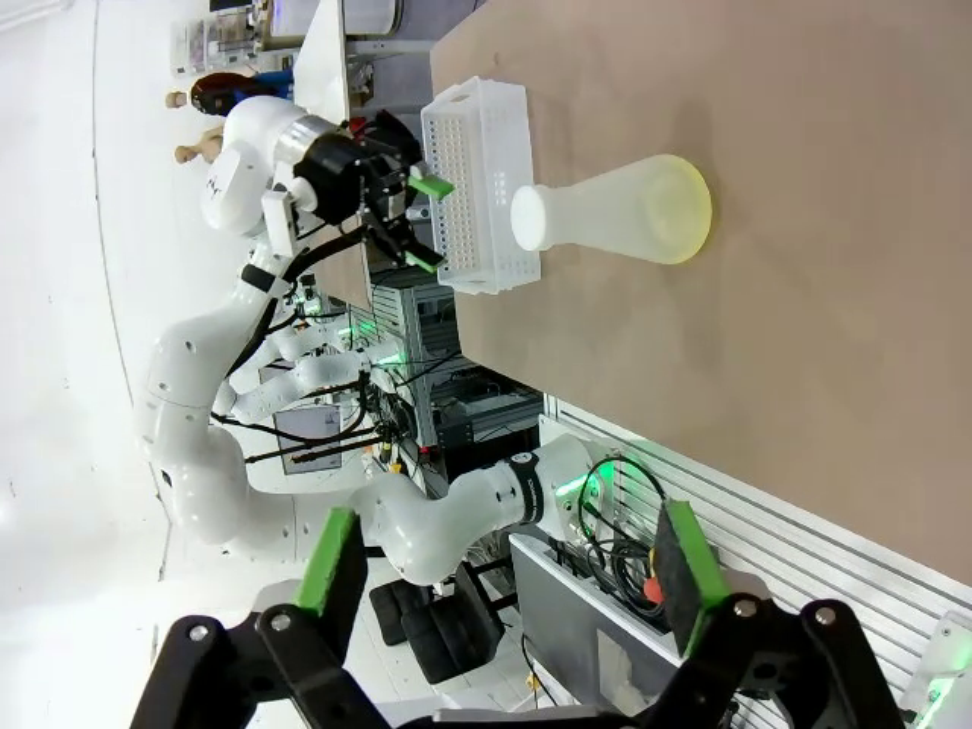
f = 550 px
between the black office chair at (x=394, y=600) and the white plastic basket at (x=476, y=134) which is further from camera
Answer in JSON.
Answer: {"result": "black office chair"}
